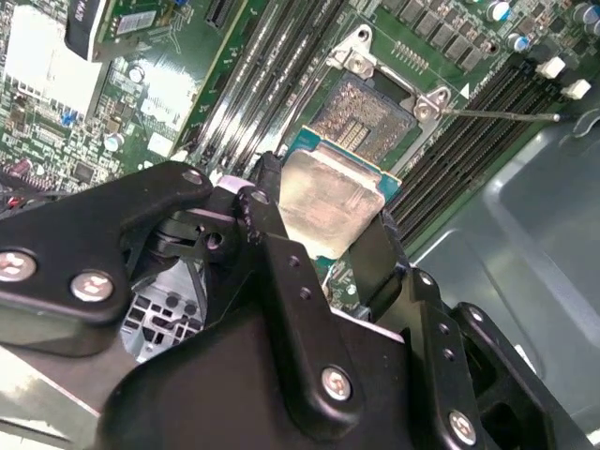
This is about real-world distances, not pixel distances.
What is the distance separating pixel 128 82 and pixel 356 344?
0.20m

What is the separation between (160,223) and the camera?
0.10 meters

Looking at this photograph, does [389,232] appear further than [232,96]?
No

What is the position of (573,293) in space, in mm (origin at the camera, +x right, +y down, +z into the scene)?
(120, 31, 160)

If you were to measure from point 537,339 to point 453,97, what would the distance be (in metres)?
0.13

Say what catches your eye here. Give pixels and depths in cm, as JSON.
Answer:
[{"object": "thin locking lever", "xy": [497, 114], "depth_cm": 20.7}, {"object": "cpu", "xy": [329, 198], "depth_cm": 14.4}]

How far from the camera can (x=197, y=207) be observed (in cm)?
10.2

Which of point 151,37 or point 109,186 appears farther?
point 151,37

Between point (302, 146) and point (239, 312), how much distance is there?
0.08 meters

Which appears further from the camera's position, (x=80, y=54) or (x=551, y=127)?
(x=551, y=127)

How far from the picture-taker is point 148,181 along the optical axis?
92 mm

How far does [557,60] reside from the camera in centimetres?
17.9

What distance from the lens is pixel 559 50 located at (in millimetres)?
188

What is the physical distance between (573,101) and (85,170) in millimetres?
292

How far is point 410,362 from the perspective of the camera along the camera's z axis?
85 millimetres

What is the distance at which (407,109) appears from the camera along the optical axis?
20.9 cm

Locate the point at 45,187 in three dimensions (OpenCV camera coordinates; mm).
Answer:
(-167, -23, 244)

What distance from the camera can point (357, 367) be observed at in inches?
3.01
